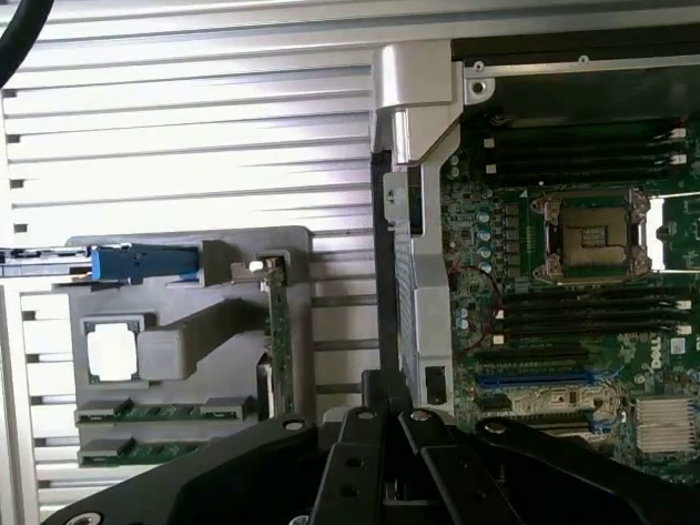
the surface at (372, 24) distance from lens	373 millimetres
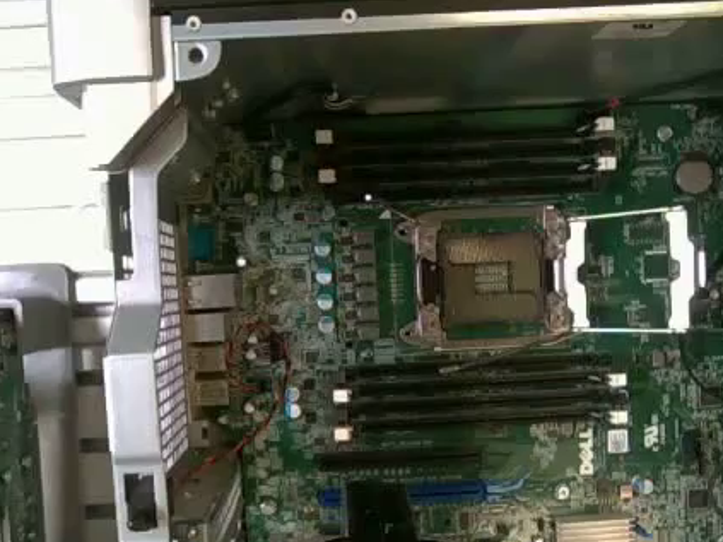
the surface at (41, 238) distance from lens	381 millimetres
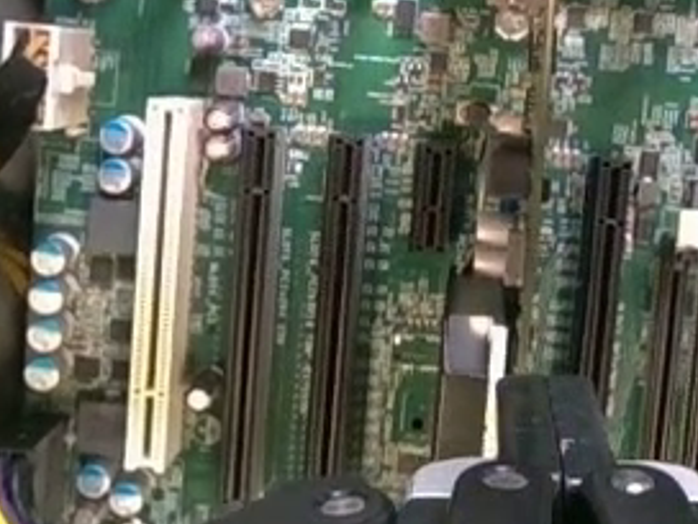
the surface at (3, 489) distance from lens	233 millimetres
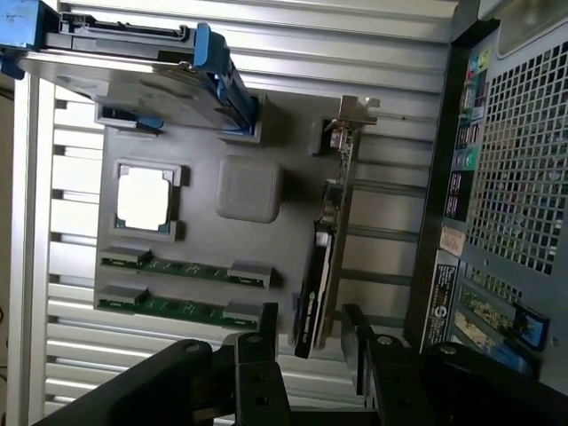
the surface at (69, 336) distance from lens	332 millimetres
